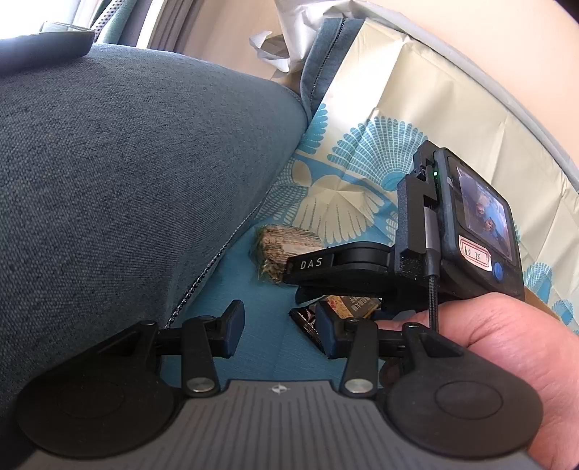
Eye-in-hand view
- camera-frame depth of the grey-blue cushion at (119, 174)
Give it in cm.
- 6.9 centimetres
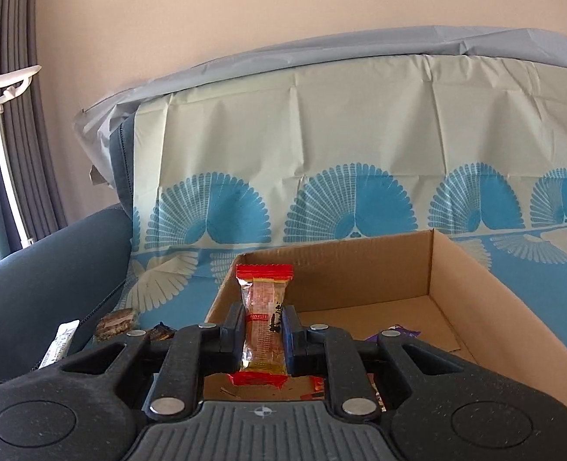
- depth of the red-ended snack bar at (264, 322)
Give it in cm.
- 12.6 centimetres
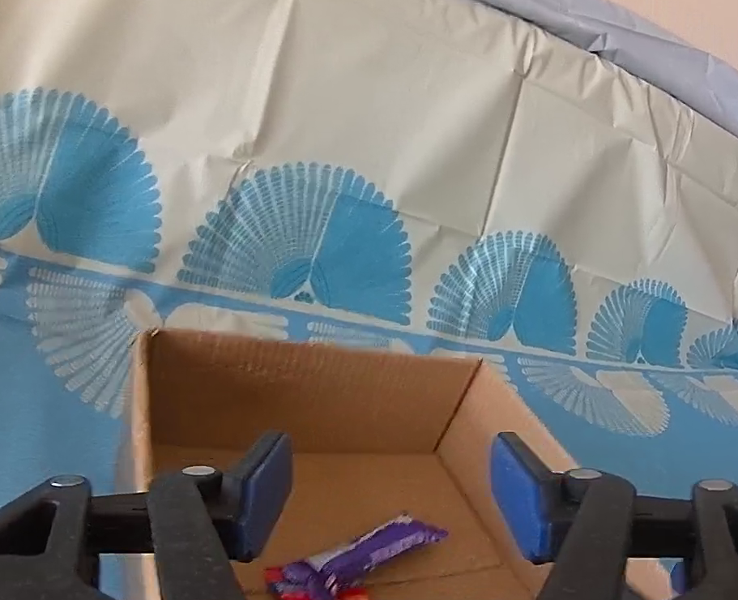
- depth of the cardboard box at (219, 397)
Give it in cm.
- 42.1 centimetres
